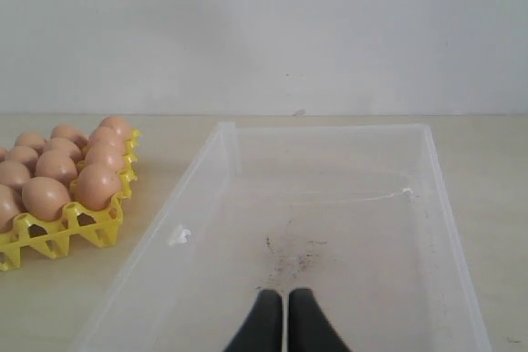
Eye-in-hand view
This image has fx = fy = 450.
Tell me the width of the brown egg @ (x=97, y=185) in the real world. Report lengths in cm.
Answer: ~4.6 cm
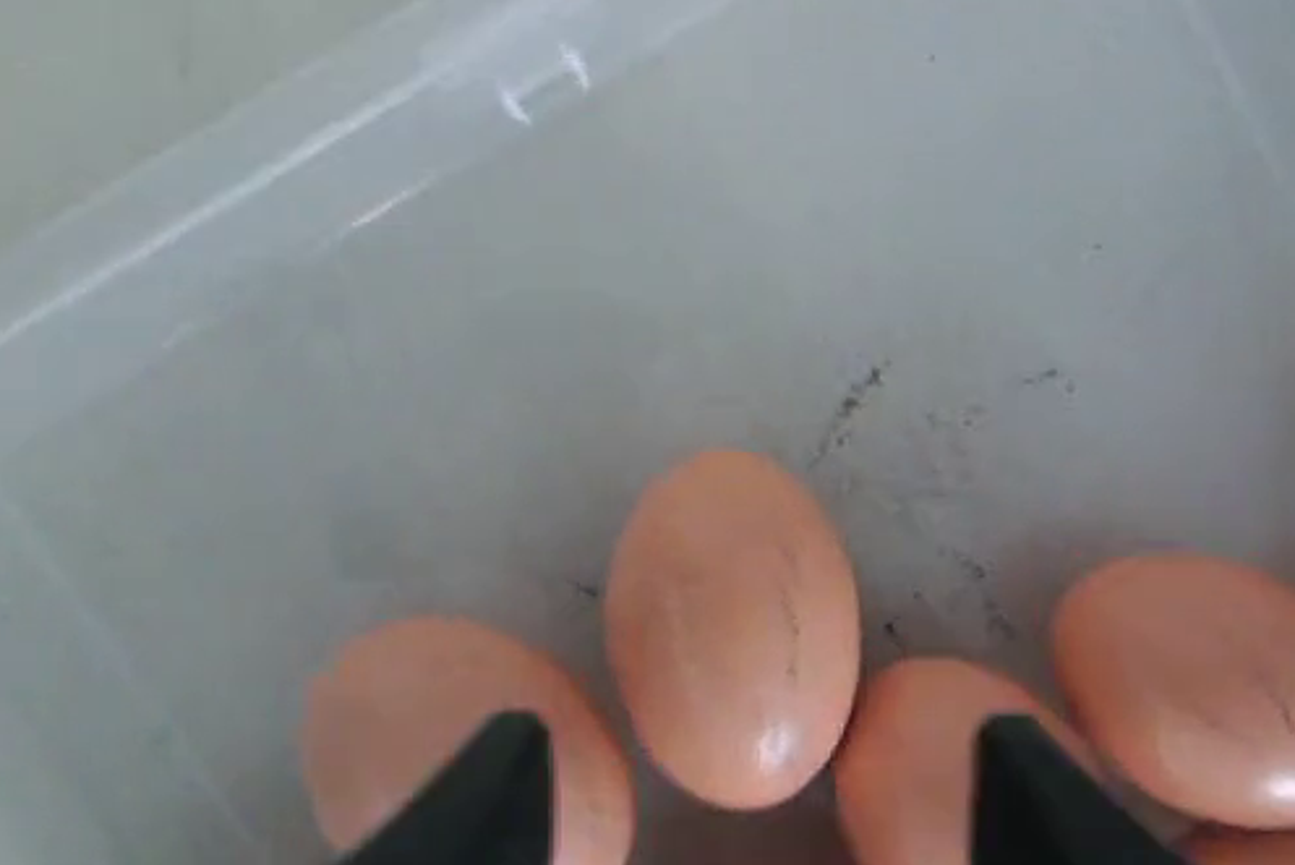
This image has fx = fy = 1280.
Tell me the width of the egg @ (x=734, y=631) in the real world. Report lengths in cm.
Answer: ~4.1 cm
